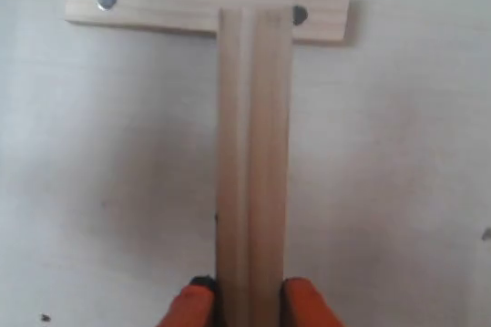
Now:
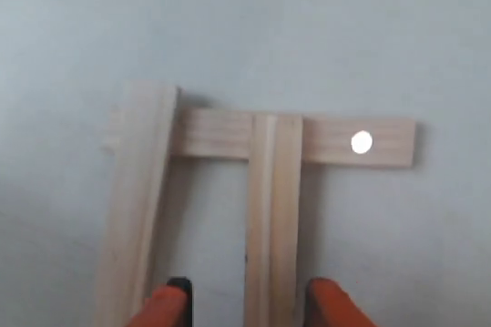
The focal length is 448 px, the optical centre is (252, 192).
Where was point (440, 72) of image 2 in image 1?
out of view
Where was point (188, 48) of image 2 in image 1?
out of view
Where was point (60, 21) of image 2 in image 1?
out of view
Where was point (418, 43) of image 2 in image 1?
out of view
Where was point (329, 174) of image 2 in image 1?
out of view
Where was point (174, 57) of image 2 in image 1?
out of view
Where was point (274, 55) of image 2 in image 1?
out of view
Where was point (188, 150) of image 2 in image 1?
out of view
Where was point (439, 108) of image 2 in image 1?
out of view
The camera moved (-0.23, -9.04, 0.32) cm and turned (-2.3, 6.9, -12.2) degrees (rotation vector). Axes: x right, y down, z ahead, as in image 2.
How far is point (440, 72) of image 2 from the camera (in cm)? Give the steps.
In image 1: out of view, so can't triangulate
Estimated depth ≈ 15.8 cm
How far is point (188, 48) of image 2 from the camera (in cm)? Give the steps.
In image 1: out of view, so can't triangulate
Estimated depth ≈ 16.4 cm
